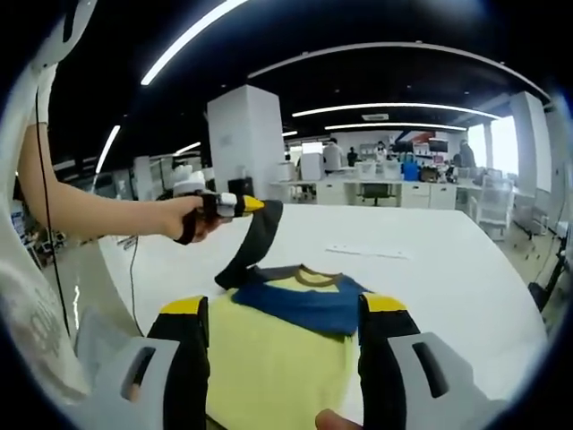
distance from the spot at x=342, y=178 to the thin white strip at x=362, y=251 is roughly 2180 mm
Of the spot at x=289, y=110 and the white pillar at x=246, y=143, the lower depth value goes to the white pillar at x=246, y=143.
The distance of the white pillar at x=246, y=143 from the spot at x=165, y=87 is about 2023 mm.
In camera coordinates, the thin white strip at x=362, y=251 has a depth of 596 mm.
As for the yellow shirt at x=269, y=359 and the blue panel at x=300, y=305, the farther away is the blue panel.
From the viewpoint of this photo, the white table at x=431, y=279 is 371 mm away.
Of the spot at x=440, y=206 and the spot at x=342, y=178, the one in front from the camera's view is the spot at x=440, y=206.
